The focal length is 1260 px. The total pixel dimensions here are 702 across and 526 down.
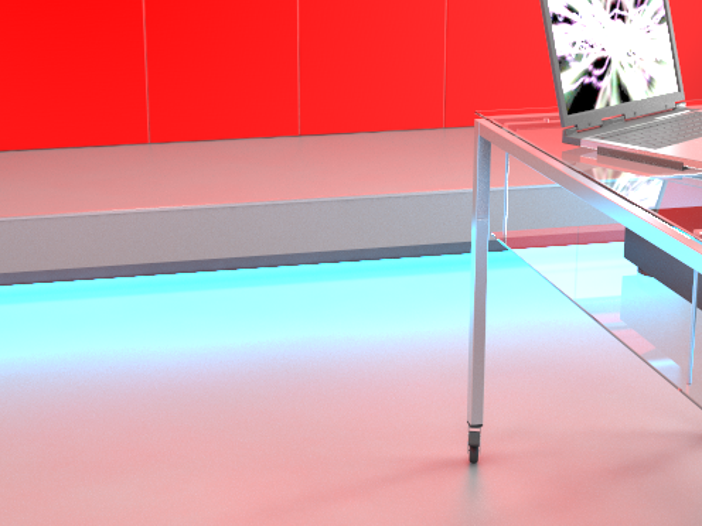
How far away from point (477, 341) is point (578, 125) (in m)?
0.56

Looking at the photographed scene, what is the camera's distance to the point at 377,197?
344cm

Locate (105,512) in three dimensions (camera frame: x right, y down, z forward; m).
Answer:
(-0.45, 0.45, 2.28)

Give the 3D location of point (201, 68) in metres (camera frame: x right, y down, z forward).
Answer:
(-0.48, -0.63, 4.02)

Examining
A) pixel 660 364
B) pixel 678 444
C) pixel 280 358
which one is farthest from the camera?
pixel 280 358

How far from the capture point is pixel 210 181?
358cm

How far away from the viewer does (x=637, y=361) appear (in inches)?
117

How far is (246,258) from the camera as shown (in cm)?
361

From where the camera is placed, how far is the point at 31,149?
3.97m

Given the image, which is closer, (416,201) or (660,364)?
(660,364)

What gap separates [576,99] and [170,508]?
1027mm

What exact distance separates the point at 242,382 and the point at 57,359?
469mm

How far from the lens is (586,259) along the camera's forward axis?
84.6 inches

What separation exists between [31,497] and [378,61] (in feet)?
7.33

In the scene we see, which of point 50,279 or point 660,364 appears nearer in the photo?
point 660,364

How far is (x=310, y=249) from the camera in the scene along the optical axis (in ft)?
11.3

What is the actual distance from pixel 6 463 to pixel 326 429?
2.13 feet

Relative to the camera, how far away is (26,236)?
10.6 ft

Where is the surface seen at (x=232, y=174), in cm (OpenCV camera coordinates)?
(-35, -26, 366)

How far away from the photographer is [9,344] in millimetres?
3052

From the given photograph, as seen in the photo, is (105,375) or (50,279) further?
(50,279)

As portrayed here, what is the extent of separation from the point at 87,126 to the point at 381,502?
2.08 meters

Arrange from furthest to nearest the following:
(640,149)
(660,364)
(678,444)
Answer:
(678,444), (640,149), (660,364)
